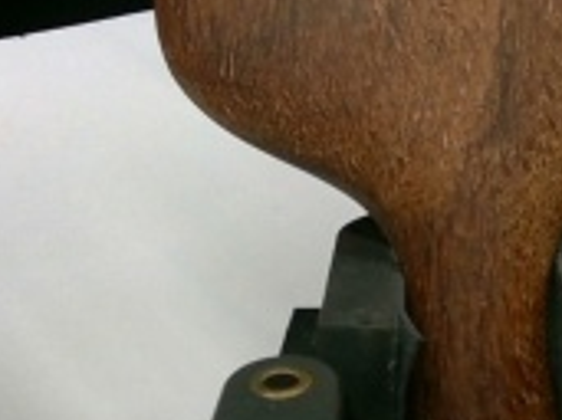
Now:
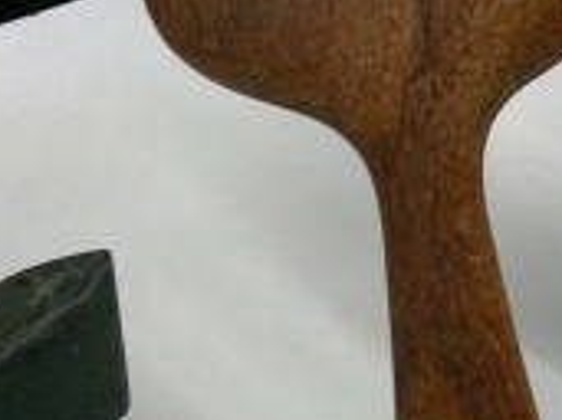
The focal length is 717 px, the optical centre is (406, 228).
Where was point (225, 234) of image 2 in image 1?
[203, 265]
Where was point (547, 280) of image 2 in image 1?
hidden
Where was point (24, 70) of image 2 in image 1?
[7, 89]
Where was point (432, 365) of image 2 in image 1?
moved
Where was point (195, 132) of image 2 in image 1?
[177, 165]
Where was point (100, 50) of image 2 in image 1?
[85, 78]
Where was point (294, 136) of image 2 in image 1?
[275, 178]
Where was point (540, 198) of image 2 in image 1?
hidden
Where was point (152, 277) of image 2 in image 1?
[127, 300]
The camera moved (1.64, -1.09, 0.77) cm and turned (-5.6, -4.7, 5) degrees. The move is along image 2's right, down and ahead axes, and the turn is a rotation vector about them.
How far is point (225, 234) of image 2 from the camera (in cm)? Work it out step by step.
Match in image 1: (203, 265)
Lens distortion: small
Corrected for the turn = (203, 265) rotated by (5.6, 4.7, -5) degrees = (266, 210)
Disparity in x = 266 - 225 = 41 px
Pixels from centre = 266 - 406 = -140 px
Depth = (focal length · move right - pixels from centre · move ahead) / disparity = (717 · 1.64 - (-140) · 0.77) / 41 = (1175.88 - (-107.8)) / 41 = 1283.68 / 41 = 31.3 cm
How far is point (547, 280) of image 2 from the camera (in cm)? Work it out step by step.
Match in image 1: hidden, so can't triangulate
Depth by eye ≈ 29.5 cm
